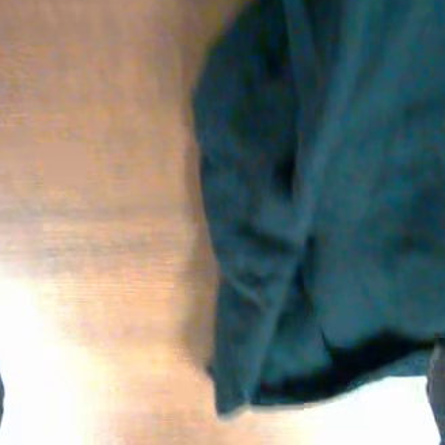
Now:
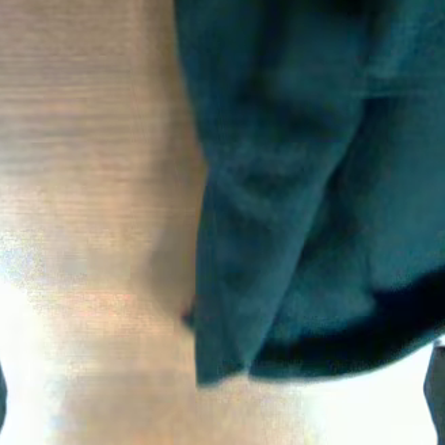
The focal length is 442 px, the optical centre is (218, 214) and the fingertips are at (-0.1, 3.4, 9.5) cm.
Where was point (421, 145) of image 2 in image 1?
[345, 258]
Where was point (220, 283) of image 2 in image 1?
[229, 342]
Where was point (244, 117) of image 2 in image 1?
[240, 242]
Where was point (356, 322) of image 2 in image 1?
[320, 368]
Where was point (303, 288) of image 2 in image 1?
[283, 345]
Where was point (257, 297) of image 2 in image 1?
[251, 348]
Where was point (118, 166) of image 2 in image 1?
[163, 264]
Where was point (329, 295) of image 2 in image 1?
[300, 350]
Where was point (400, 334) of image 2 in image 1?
[355, 378]
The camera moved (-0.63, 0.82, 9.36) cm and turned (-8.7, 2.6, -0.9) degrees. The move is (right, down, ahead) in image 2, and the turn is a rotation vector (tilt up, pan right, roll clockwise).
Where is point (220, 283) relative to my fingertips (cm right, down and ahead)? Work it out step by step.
Same point in image 1: (229, 342)
Lens distortion: small, but the parallax is too slight for a reliable depth
Depth ~ 16.8 cm
Right of the camera = (x - centre x) * depth / focal length = (220 - 218) * 16.8 / 442 = 0.1 cm
Down from the camera = (y - centre y) * depth / focal length = (283 - 214) * 16.8 / 442 = 2.6 cm
From the fingertips = (right, down, depth) - fingertips = (0.1, 2.6, 16.8) - (-0.1, 3.4, 9.5) = (0.2, -0.8, 7.3) cm
Between the fingers? no
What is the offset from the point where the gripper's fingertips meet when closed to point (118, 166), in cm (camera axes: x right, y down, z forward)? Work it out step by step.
Same point in image 1: (163, 264)
Lens distortion: small
With the camera's turn undone = (163, 264) rotated by (8.7, -2.6, 0.9) degrees = (143, 196)
Shift in y = 196 - 166 = 30 px
Pixels from centre = 196 - 214 = -18 px
Depth = (focal length * move down - pixels from centre * move ahead) / shift = (442 * 0.82 - (-18) * 9.36) / 30 = (362.44 - (-168.48)) / 30 = 530.92 / 30 = 17.7 cm
Right of the camera = (x - centre x) * depth / focal length = (118 - 218) * 17.7 / 442 = -4.0 cm
Down from the camera = (y - centre y) * depth / focal length = (166 - 214) * 17.7 / 442 = -1.9 cm
From the fingertips = (right, down, depth) - fingertips = (-4.0, -1.9, 17.7) - (-0.1, 3.4, 9.5) = (-3.9, -5.3, 8.2) cm
Between the fingers? no
